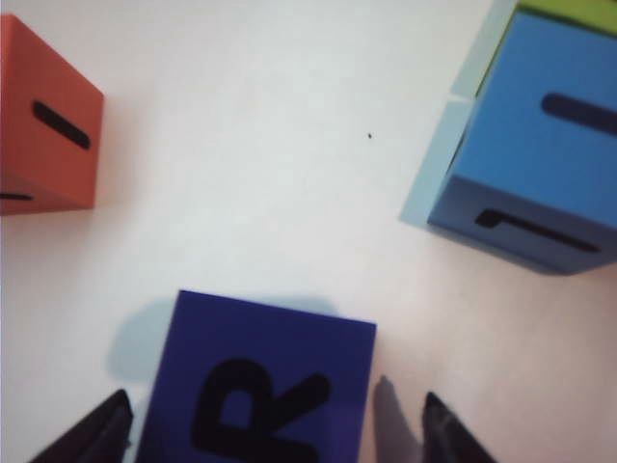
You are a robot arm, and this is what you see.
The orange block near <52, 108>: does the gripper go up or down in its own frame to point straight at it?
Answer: up
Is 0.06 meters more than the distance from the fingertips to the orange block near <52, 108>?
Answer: no
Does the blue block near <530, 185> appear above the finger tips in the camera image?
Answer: yes
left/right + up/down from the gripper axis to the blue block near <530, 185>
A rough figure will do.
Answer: right: 0.06 meters, up: 0.04 meters
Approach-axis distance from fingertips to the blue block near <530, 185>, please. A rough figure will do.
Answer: 0.04 meters
